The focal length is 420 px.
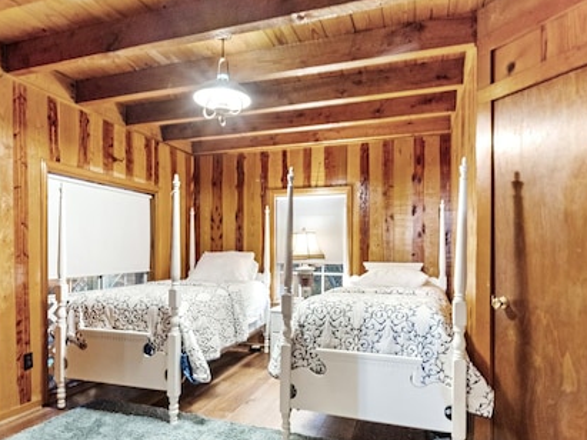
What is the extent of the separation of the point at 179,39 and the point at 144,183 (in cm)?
210

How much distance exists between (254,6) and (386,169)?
2.65 meters

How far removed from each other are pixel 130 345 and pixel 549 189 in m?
2.67

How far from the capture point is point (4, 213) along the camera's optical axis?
2.78 m

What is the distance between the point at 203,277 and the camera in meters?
4.50

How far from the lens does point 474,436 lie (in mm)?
2217

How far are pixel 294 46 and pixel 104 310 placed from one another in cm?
227

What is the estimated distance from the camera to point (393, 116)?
378 centimetres

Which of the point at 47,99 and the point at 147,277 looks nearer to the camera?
the point at 47,99

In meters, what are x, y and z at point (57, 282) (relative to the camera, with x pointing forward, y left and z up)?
(3.19, 1.85, -0.49)

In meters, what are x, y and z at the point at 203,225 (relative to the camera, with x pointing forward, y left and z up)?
(5.12, 1.12, -0.07)

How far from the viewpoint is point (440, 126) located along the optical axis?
166 inches

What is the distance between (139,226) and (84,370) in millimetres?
1652

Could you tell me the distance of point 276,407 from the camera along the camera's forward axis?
291cm

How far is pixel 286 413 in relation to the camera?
2.36 meters

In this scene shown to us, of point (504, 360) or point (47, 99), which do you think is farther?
point (47, 99)

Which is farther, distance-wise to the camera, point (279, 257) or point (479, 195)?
point (279, 257)

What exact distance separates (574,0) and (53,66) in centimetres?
289

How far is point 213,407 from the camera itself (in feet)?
9.49

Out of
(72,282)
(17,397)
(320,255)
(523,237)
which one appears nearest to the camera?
(523,237)

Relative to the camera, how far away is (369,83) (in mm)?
3289

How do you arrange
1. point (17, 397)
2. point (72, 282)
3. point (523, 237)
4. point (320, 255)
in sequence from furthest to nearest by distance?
point (320, 255) > point (72, 282) > point (17, 397) > point (523, 237)

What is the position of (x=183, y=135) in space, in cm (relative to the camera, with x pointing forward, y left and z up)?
(444, 117, 89)
